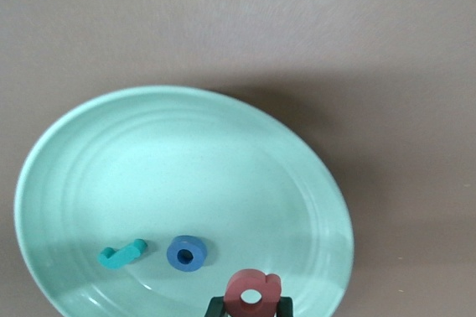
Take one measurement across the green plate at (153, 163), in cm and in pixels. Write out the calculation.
Actual size ≈ 18.7 cm
Edges: (18, 237), (340, 192)
Apparent size = √((340 - 18)² + (237 - 192)²) = 325 px
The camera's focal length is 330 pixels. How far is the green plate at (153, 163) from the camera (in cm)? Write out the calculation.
Depth = focal length · actual size / apparent size = 330 · 18.7 / 325 = 19.0 cm
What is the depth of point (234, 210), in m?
0.203
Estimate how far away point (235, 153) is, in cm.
18.7
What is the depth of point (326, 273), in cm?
20.5
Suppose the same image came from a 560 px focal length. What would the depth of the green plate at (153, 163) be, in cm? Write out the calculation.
Depth = focal length · actual size / apparent size = 560 · 18.7 / 325 = 32.2 cm
